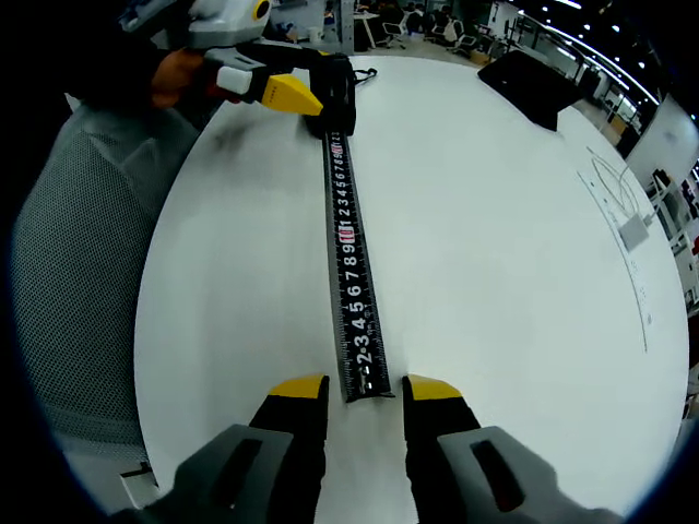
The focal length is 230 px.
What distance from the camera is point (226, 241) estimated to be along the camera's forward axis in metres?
0.167

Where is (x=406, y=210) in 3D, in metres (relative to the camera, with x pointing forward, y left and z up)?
(0.175, -0.038, 0.045)

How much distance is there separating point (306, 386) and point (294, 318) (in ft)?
0.190

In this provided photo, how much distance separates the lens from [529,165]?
209 mm

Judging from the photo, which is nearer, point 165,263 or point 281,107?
point 281,107

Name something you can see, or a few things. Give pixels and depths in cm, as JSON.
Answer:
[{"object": "blade", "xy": [350, 252], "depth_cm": 14.6}]

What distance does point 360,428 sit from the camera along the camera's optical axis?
0.369 feet

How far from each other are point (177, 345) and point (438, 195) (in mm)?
245

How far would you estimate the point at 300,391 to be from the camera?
8.7 centimetres

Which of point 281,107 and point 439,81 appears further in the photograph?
point 439,81

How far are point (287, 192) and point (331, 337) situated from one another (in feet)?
0.413

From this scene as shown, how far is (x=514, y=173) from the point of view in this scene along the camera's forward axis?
0.200 m

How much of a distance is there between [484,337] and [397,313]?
0.205 ft

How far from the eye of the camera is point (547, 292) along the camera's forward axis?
0.471ft

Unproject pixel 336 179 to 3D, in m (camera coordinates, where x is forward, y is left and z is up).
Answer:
(0.174, 0.017, 0.070)

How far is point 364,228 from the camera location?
0.168 meters

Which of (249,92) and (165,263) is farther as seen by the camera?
(165,263)

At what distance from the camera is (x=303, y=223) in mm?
171
